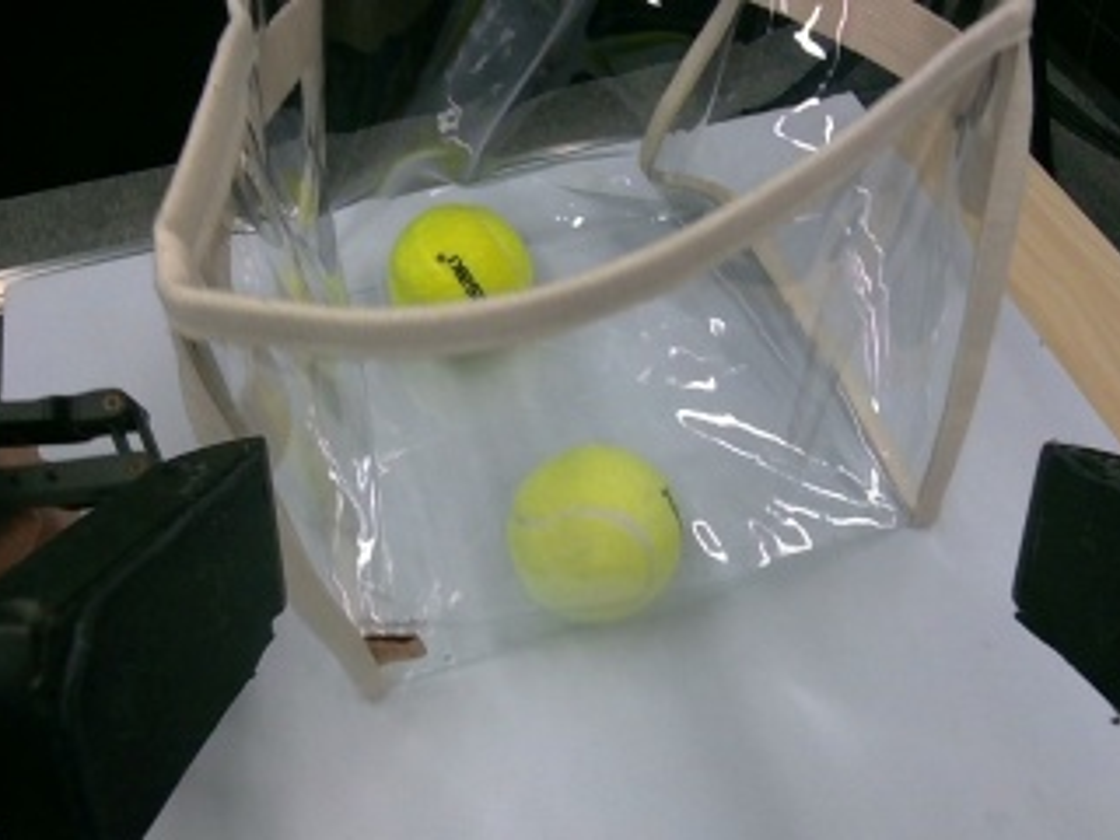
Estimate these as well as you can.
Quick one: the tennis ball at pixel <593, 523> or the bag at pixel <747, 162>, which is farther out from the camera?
The bag
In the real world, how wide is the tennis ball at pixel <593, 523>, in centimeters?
6.0 centimeters
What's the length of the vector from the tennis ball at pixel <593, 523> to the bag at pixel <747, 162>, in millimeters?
270 millimeters
